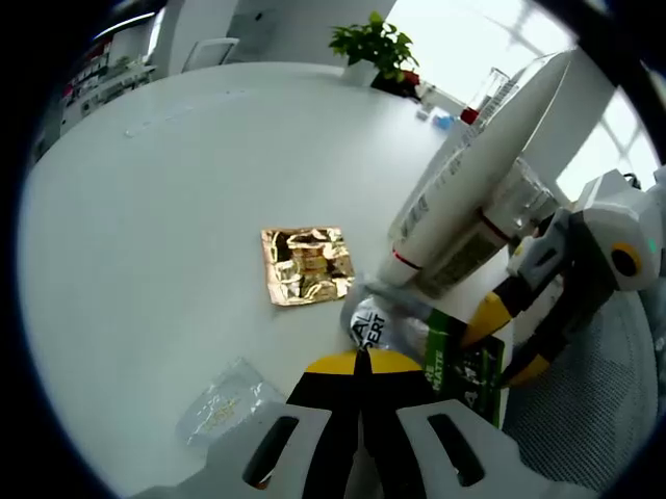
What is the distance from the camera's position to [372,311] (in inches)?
5.53

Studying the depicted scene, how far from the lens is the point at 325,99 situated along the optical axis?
42.2 cm

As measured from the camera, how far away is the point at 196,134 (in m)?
0.20

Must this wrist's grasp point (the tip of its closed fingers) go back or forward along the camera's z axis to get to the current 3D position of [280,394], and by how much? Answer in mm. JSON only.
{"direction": "back", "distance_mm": 30}

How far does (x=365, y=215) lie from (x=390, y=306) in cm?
9.1

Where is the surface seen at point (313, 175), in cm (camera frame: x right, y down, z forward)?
(-4.2, -8.3, 21.4)

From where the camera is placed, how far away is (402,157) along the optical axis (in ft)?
1.07

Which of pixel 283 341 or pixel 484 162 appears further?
pixel 283 341

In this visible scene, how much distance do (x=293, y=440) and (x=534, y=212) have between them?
154 millimetres

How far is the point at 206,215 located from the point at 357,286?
0.13m

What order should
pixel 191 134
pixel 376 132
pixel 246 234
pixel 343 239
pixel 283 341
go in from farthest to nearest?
1. pixel 376 132
2. pixel 191 134
3. pixel 343 239
4. pixel 246 234
5. pixel 283 341

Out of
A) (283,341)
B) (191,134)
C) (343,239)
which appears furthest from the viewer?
(191,134)

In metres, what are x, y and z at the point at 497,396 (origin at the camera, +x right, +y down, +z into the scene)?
(0.118, 0.116, 0.125)

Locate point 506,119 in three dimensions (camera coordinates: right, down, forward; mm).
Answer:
(61, -55, 60)

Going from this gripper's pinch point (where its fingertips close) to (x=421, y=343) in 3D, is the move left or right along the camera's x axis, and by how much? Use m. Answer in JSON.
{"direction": "right", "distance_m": 0.048}

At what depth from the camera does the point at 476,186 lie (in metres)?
0.09

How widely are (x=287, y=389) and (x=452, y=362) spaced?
111 mm

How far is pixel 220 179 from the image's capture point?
16.8cm

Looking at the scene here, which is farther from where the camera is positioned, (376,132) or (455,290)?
(376,132)

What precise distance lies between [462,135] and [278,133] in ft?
0.78

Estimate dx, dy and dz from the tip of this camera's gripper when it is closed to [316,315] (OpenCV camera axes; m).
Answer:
(-0.020, -0.015, 0.005)

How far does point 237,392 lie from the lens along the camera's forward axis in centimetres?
8.7

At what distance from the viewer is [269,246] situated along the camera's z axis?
0.476 feet

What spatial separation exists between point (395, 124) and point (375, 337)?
1.636 feet

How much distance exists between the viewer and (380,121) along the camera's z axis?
429mm

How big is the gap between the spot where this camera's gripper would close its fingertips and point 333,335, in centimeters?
1.1

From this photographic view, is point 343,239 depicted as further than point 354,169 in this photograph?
No
